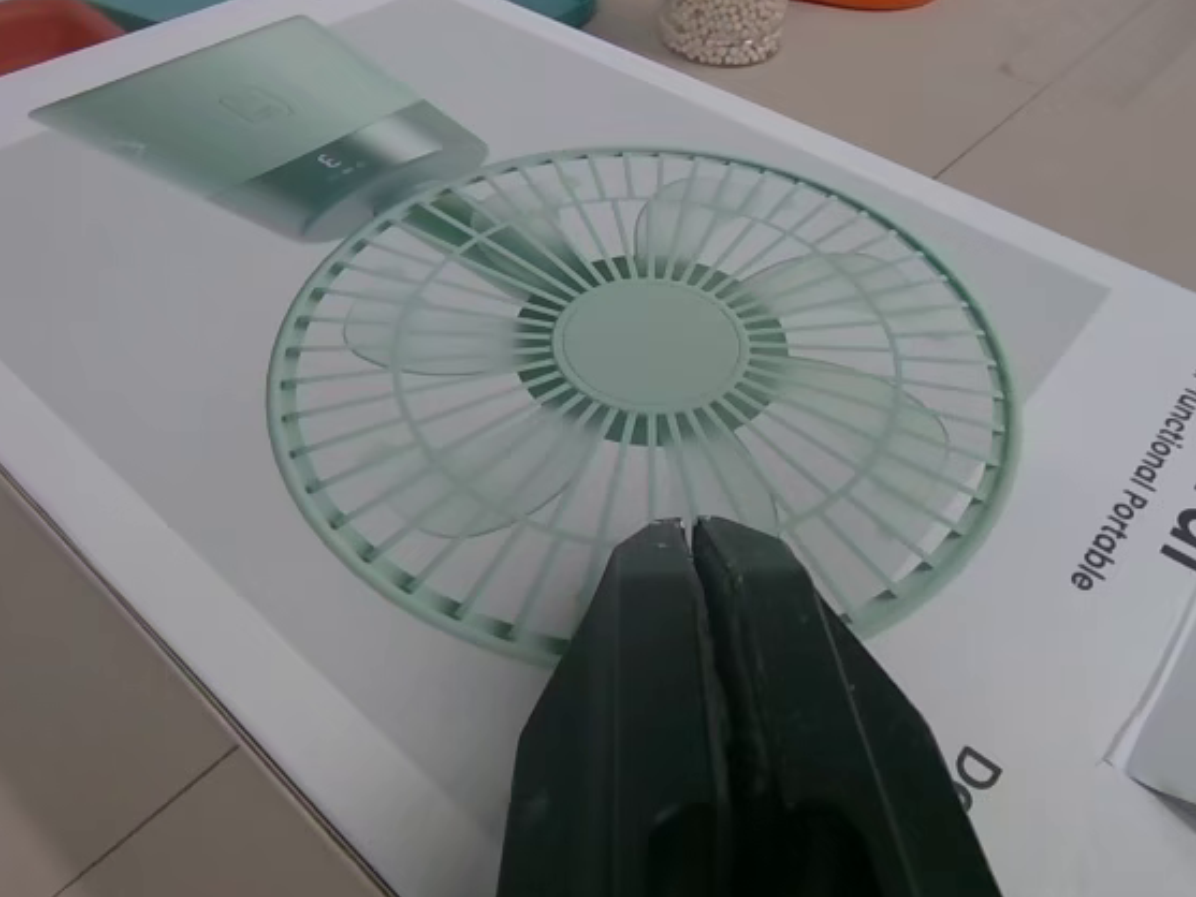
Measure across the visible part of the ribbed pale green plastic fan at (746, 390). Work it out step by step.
Physical size ≈ 10.8 cm
Edge pixels: (270, 426), (1005, 372)
Size in pixels = √((1005 − 270)² + (426 − 372)²) = 737 px
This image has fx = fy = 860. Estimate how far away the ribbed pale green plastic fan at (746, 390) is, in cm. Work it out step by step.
Depth = focal length × physical size / size in pixels = 860 × 10.8 / 737 = 12.6 cm
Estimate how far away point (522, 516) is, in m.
0.111
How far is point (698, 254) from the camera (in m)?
0.147
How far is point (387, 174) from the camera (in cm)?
15.7
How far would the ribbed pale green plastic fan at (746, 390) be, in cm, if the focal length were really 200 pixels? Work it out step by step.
Depth = focal length × physical size / size in pixels = 200 × 10.8 / 737 = 2.9 cm
